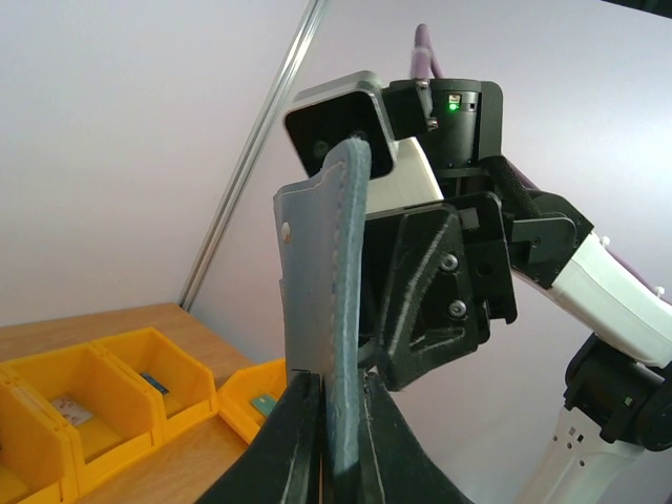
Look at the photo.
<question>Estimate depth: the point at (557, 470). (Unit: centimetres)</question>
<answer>41.7 centimetres or so.</answer>
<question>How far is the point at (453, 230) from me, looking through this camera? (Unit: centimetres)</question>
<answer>Approximately 16.8 centimetres.</answer>
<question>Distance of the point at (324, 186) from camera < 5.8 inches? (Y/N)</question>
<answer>Y</answer>
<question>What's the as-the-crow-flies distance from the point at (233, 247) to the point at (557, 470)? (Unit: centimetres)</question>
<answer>75.8 centimetres or so.</answer>
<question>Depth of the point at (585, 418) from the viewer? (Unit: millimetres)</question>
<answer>Its depth is about 410 millimetres.</answer>
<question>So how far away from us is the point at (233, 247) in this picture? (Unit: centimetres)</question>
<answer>The point at (233, 247) sits about 97.0 centimetres away.</answer>
